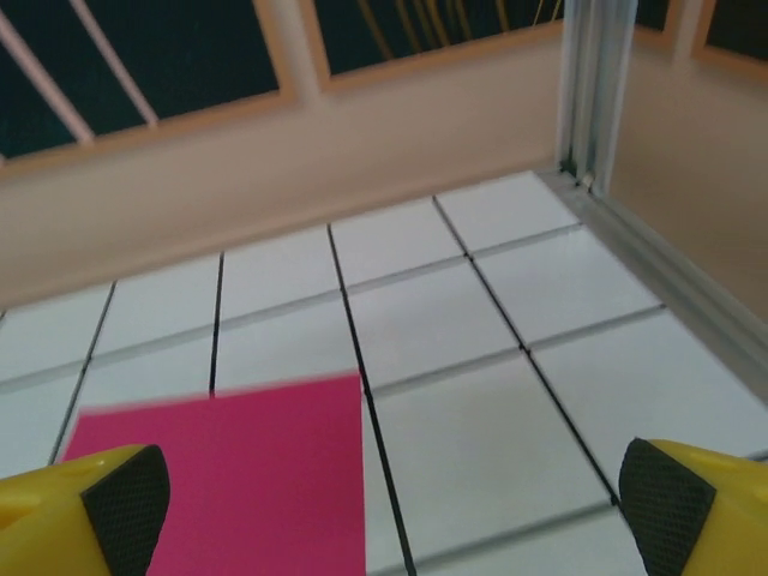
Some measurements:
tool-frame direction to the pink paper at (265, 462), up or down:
Down.
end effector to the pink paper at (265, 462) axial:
5.0 inches.
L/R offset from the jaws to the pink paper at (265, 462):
Left 2.7 inches.
